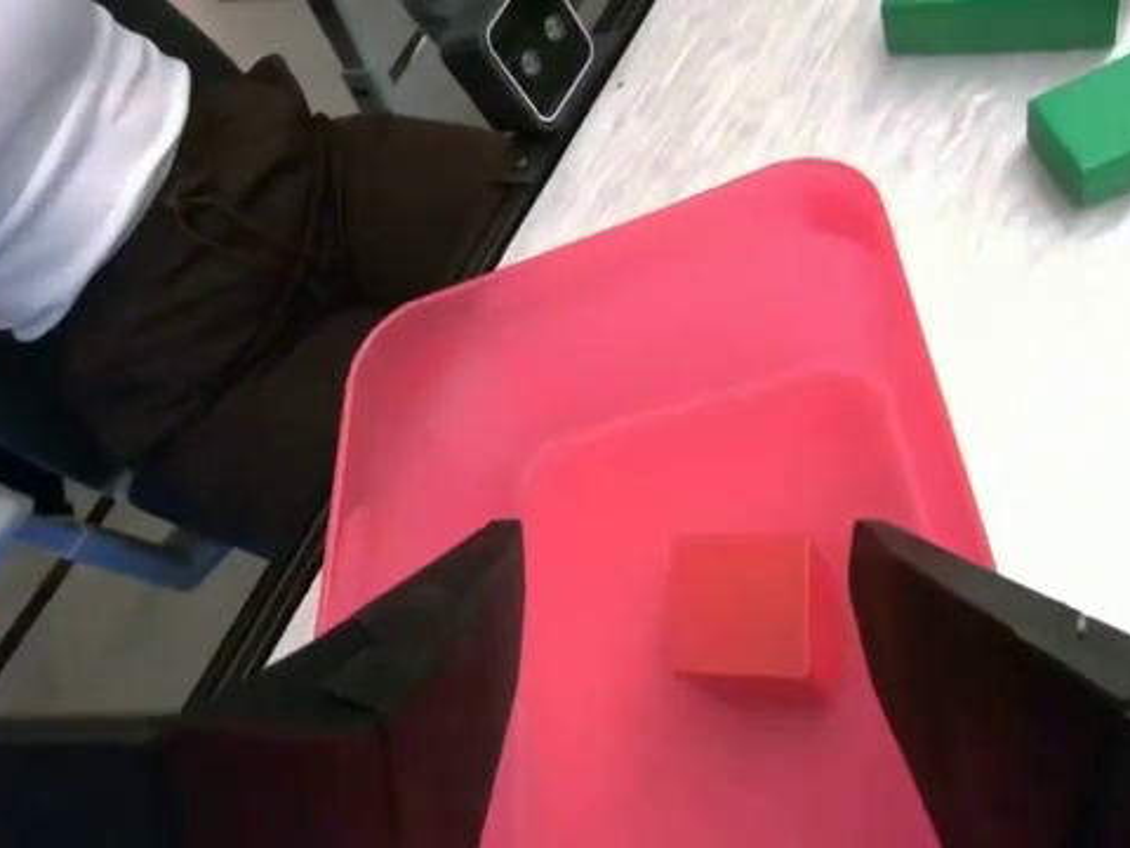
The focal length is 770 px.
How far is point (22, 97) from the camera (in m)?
0.46
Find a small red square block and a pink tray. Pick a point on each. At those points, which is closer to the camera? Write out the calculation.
Small red square block: pixel (745, 606), depth: about 15.8 cm
Pink tray: pixel (639, 354), depth: about 20.5 cm
Compare the depths: 15.8 < 20.5
Closer: small red square block
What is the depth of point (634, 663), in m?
0.19
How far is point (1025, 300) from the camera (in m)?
0.19
